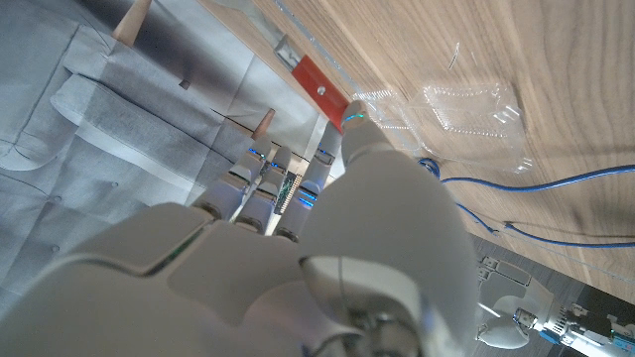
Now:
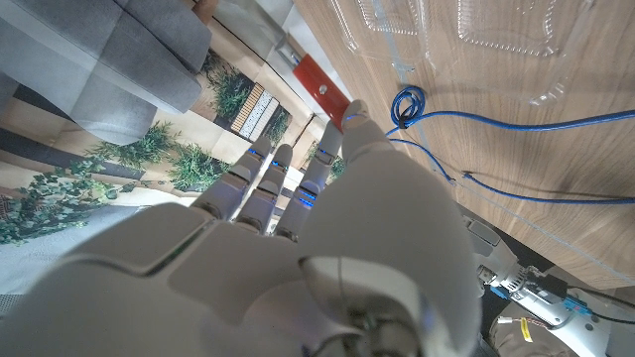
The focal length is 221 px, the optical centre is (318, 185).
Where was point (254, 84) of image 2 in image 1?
[296, 177]
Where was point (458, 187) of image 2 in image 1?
[508, 237]
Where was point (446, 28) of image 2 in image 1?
[434, 124]
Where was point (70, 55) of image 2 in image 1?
[180, 184]
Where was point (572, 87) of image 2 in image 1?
[548, 154]
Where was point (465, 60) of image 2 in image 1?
[458, 141]
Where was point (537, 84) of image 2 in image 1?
[520, 153]
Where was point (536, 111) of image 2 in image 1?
[533, 171]
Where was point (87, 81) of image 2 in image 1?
[188, 199]
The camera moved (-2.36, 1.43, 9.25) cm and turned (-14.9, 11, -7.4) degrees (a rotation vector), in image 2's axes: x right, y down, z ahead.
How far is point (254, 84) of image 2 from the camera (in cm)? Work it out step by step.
In image 1: (296, 177)
Lens distortion: small, but non-square pixels can throw off triangulation
Depth ≈ 55.3 cm
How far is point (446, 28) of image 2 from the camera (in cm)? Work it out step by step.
In image 1: (434, 124)
Lens distortion: small, but non-square pixels can throw off triangulation
Depth ≈ 29.4 cm
